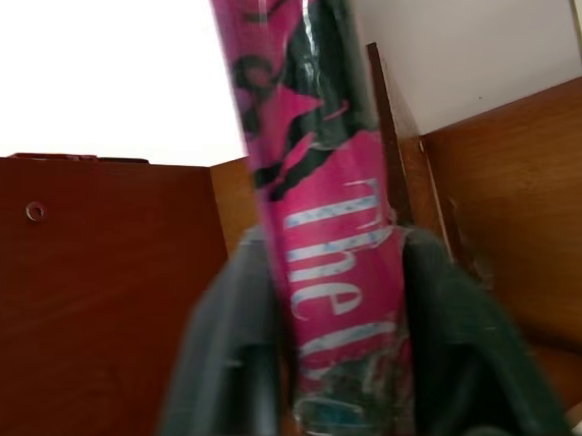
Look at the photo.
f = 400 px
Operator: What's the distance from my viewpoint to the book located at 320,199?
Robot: Around 62mm
